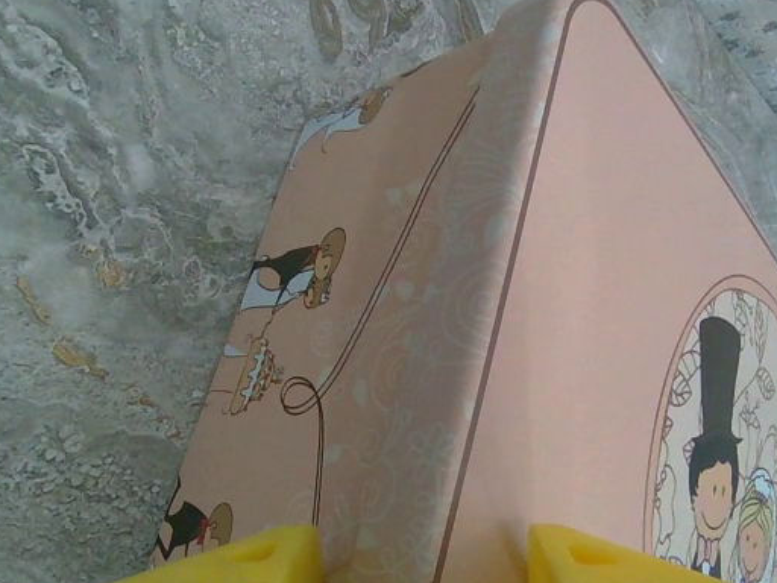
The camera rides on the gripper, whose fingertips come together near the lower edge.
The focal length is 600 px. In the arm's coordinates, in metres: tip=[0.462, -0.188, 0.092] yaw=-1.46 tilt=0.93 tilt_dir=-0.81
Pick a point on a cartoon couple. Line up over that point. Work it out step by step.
Cartoon couple: at (714, 462)
Where the gripper would land: (414, 554)
Gap right in the picture ≈ 0.087 m
Gap up in the picture ≈ 0.005 m
Picture right, in the arm's axes = (cos(yaw), sin(yaw)) = (cos(-1.46), sin(-1.46)) = (0.111, -0.994)
Picture up, in the arm's axes = (-sin(yaw), cos(yaw)) = (0.994, 0.111)
Move = gap right · picture right + gap up · picture up = 0.087 · (0.111, -0.994) + 0.005 · (0.994, 0.111) = (0.015, -0.086) m
Goal = tip + move = (0.462, -0.188) + (0.015, -0.086) = (0.477, -0.274) m
Length of the move = √(0.015² + (-0.086)²) = 0.087 m
Lined up already (within 0.02 m)? 0.087 ≥ 0.02, so no
